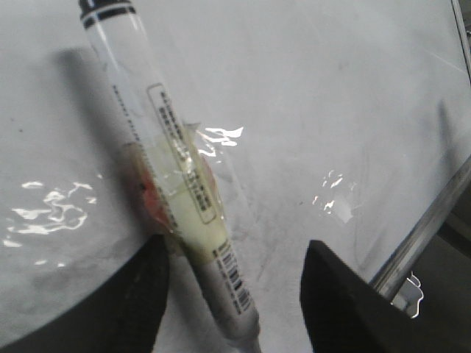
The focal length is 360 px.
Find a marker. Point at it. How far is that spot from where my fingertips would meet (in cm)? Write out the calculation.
Where the fingertips would meet: pixel (234, 264), depth ≈ 11.6 cm
Marker: pixel (112, 22), depth ≈ 9.5 cm
Forward = object depth - fingertip depth = 9.5 - 11.6 = -2.1 cm
Right of the fingertips ≈ -3.2 cm
Down from the fingertips ≈ -6.9 cm
Straight-line distance = √(forward² + right² + down²) = √((-2.1)² + (-3.2)² + (-6.9)²) = 7.9 cm
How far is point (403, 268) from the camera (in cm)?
25.6
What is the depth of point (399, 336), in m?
0.067
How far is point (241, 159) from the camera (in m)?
0.161
